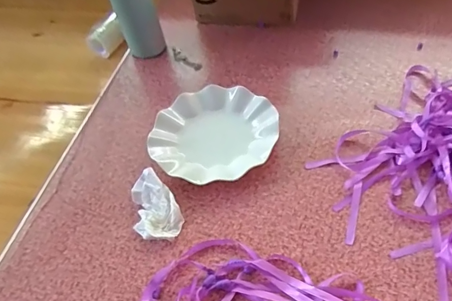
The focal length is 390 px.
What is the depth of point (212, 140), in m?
0.57
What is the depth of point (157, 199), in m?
0.50
